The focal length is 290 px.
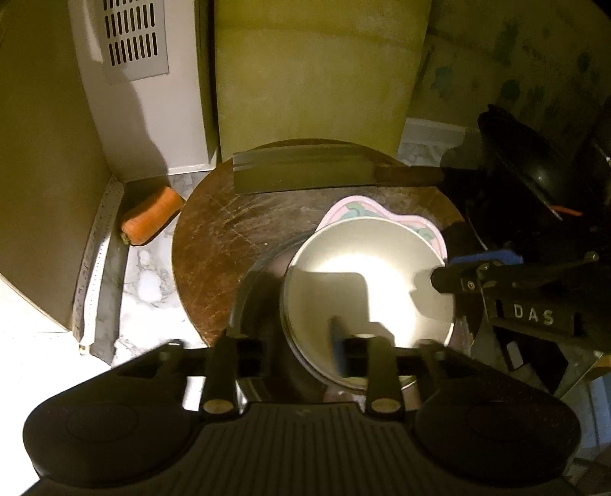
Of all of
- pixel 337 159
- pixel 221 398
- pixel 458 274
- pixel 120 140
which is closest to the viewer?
pixel 221 398

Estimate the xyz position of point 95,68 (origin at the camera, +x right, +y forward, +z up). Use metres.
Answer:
(-0.236, 0.206, 0.210)

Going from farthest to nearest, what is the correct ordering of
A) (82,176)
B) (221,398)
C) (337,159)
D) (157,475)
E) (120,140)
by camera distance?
(337,159), (120,140), (82,176), (221,398), (157,475)

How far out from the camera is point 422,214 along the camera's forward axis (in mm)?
347

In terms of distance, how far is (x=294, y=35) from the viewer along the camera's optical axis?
309 mm

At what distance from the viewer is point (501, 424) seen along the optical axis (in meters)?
0.04

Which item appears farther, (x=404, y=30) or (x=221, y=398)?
(x=404, y=30)

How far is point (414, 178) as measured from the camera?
14.57 inches

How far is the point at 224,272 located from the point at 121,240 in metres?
0.17

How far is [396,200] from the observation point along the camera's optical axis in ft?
1.17

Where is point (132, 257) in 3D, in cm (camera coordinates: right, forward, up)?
(-22.9, 33.6, -0.6)

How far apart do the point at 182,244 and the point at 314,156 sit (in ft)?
0.71

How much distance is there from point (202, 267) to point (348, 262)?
0.495 ft

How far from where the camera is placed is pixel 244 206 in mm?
322

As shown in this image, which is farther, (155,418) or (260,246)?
(260,246)

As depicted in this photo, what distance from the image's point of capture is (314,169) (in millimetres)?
368

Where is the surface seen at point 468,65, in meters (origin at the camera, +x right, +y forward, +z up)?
(0.333, 0.406, 0.378)

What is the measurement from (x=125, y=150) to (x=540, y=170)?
70.5cm

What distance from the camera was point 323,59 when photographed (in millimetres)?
344

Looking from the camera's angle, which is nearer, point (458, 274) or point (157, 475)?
point (157, 475)

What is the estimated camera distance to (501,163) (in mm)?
286

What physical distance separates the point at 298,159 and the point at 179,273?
220 mm

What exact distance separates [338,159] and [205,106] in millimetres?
196
